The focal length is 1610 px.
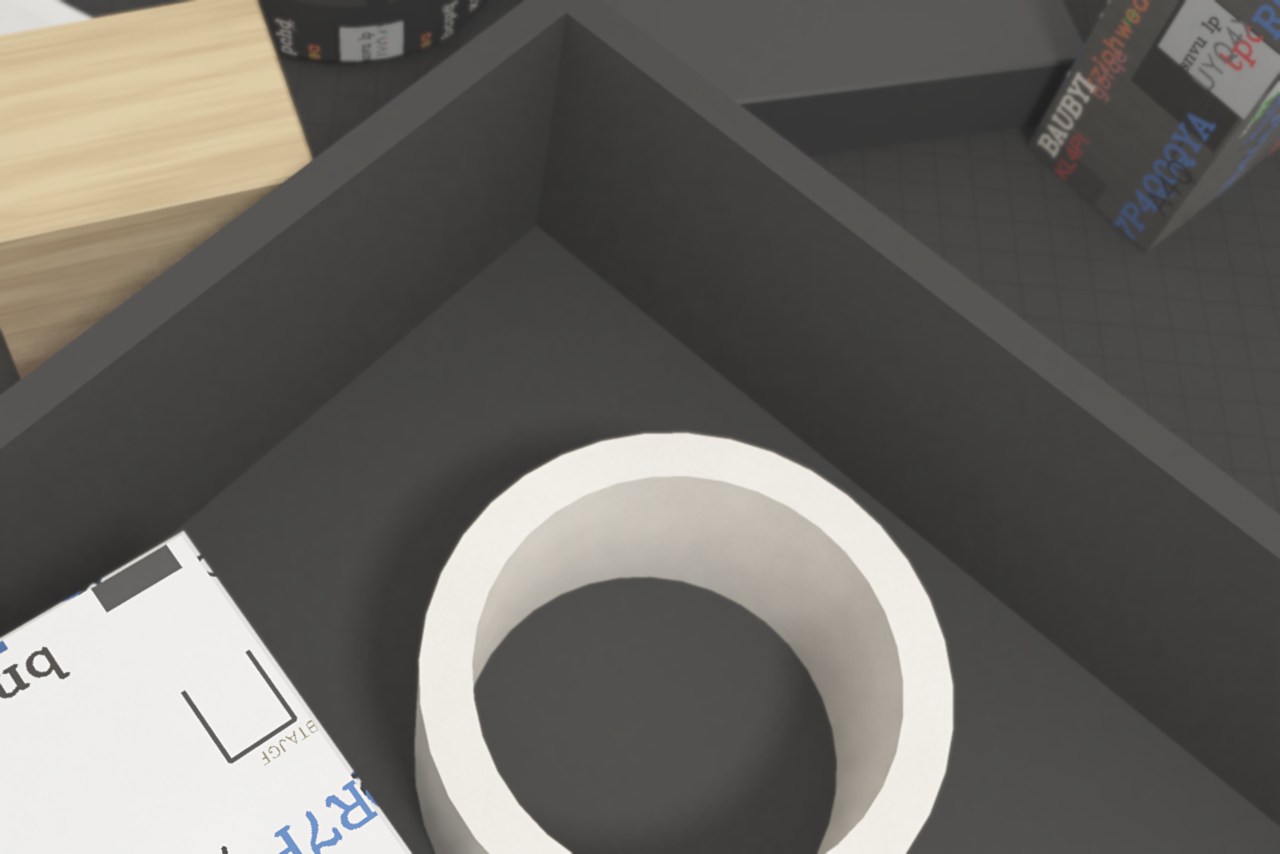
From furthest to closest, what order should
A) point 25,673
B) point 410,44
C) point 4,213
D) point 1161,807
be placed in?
1. point 410,44
2. point 1161,807
3. point 4,213
4. point 25,673

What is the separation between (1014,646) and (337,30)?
8.25 inches

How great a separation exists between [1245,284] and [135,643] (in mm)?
288

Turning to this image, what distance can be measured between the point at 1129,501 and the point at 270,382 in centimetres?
16.6

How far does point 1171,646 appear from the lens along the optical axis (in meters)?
0.317

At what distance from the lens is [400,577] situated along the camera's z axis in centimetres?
33.2

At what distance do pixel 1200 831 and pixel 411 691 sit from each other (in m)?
0.163

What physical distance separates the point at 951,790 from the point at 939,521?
0.056 m

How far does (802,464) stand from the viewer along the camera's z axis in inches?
14.08

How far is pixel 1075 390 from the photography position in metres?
0.290

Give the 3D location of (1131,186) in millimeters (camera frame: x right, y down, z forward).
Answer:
(120, -59, 394)

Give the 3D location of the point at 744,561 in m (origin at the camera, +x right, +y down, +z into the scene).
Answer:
(0.021, 0.027, 0.323)

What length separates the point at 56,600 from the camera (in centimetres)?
30.7

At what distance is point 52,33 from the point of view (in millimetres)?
314

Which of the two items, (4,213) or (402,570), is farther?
(402,570)

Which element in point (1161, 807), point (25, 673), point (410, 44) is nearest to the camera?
point (25, 673)

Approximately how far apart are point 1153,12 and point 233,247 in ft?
0.692

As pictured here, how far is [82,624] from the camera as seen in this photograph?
239 mm

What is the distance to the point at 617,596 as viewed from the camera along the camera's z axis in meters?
0.337

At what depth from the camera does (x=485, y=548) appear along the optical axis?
28.5 cm

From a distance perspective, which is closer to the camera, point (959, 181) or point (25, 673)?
point (25, 673)

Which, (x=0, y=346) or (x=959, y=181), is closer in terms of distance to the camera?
(x=0, y=346)

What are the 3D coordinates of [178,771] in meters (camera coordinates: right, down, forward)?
(-0.066, 0.049, 0.230)
